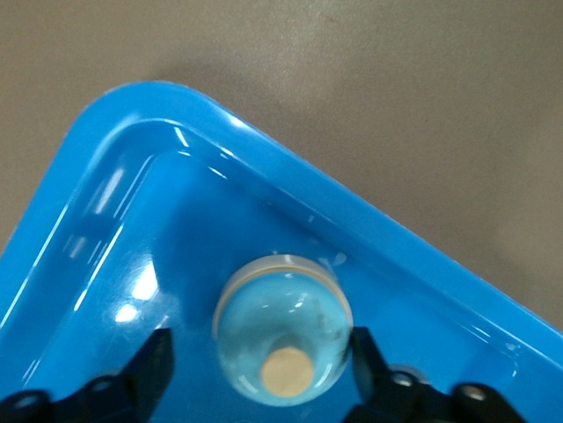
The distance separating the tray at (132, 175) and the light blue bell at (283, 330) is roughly 0.090 metres.
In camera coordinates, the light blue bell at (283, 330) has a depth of 0.132 metres.
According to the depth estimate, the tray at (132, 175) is 0.144 metres from the camera.
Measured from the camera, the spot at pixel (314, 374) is 0.133 metres away.
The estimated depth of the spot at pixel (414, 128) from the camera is 0.158 metres.
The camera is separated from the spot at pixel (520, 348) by 0.151 metres.
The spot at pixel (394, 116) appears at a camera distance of 0.156 metres.
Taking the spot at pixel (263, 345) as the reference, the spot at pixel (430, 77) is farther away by 0.021 metres.
